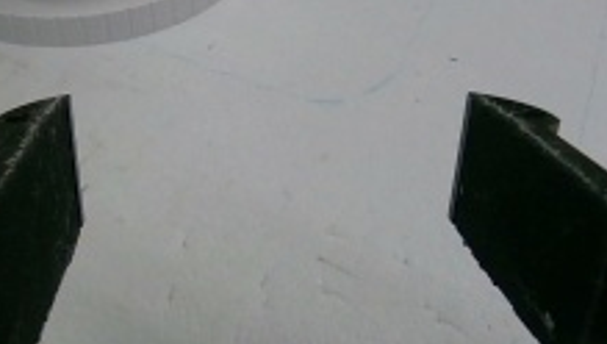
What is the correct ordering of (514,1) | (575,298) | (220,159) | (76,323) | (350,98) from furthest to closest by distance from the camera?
(514,1) → (350,98) → (220,159) → (76,323) → (575,298)

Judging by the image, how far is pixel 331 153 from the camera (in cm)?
21.9

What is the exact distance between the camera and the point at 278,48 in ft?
0.84

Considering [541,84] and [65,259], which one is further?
[541,84]

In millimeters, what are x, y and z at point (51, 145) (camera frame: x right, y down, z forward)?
(-42, -4, 96)

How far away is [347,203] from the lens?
205mm

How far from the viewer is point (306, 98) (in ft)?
0.78

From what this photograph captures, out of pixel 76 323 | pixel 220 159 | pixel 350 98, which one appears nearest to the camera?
pixel 76 323

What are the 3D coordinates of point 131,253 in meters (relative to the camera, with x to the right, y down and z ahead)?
(-0.054, 0.026, 0.185)

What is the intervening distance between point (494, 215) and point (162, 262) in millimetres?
112

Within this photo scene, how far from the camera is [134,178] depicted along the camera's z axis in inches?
8.06

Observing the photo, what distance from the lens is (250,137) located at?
22.1 cm

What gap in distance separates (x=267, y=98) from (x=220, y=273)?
8.0 centimetres

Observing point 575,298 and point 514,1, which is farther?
point 514,1

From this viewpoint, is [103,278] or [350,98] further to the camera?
[350,98]

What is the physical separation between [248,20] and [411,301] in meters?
0.14

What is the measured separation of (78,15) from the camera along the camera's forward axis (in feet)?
0.80

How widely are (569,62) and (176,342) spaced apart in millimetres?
195

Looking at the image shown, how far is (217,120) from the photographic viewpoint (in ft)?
0.74

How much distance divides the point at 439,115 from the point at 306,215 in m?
0.07

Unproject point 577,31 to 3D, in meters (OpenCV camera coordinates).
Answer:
(0.116, -0.060, 0.278)

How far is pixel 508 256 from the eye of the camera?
0.327ft
